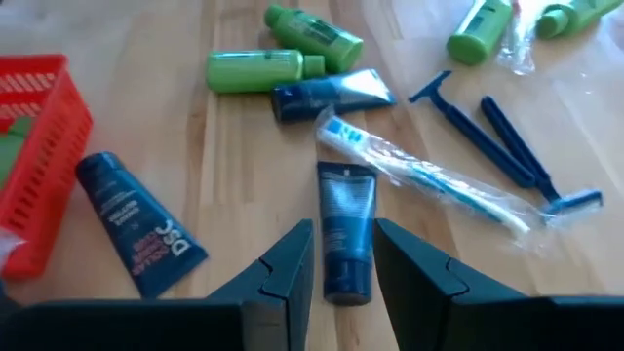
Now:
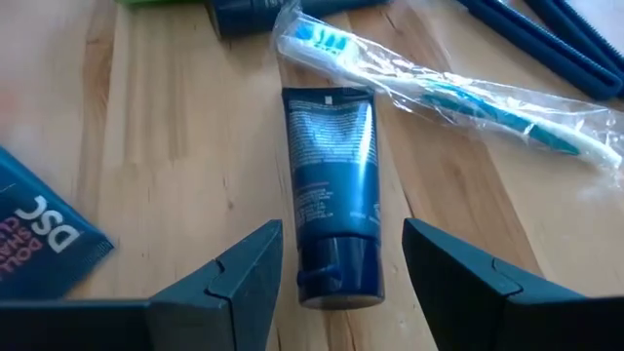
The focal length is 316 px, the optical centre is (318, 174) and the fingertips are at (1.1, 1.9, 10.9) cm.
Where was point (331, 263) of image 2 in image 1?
[343, 275]
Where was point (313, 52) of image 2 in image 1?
[339, 140]
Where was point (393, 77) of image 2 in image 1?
[389, 162]
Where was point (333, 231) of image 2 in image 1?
[346, 258]
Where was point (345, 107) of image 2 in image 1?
[357, 179]
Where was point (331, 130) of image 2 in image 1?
[348, 194]
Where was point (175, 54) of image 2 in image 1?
[247, 129]
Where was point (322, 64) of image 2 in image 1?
[344, 149]
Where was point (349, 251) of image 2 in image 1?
[354, 269]
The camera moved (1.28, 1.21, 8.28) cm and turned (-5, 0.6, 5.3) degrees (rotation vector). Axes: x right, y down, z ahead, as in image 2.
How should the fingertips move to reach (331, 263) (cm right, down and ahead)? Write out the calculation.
In image 1: (343, 275)
Lens distortion: small
With the camera's turn undone = (343, 275) rotated by (5, -0.6, -5.3) degrees = (347, 243)
Disparity in y = 243 - 263 = -20 px
Pixels from centre = 243 - 174 = 69 px
Depth = (focal length · move down - pixels from centre · move ahead) / disparity = (316 · 1.21 - 69 · 8.28) / (-20) = (382.36 - 571.32) / (-20) = -188.96 / (-20) = 9.4 cm
Right of the camera = (x - centre x) · depth / focal length = (331 - 318) · 9.4 / 316 = 0.4 cm
Down from the camera = (y - centre y) · depth / focal length = (263 - 174) · 9.4 / 316 = 2.6 cm
Offset = (right, down, depth) - fingertips = (0.4, 2.6, 9.4) - (1.1, 1.9, 10.9) = (-0.7, 0.7, -1.5) cm
Would closing now pinch that exact spot? yes
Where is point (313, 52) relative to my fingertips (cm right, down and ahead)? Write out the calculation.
In image 1: (339, 140)
Lens distortion: small
With the camera's turn undone = (339, 140) rotated by (5, -0.6, -5.3) degrees = (331, 110)
Disparity in y = 110 - 52 = 58 px
Pixels from centre = 110 - 174 = -64 px
Depth = (focal length · move down - pixels from centre · move ahead) / disparity = (316 · 1.21 - (-64) · 8.28) / 58 = (382.36 - (-529.92)) / 58 = 912.28 / 58 = 15.7 cm
Right of the camera = (x - centre x) · depth / focal length = (313 - 318) · 15.7 / 316 = -0.2 cm
Down from the camera = (y - centre y) · depth / focal length = (52 - 174) · 15.7 / 316 = -6.1 cm
Offset = (right, down, depth) - fingertips = (-0.2, -6.1, 15.7) - (1.1, 1.9, 10.9) = (-1.3, -8.0, 4.8) cm
Would closing now pinch that exact spot? no
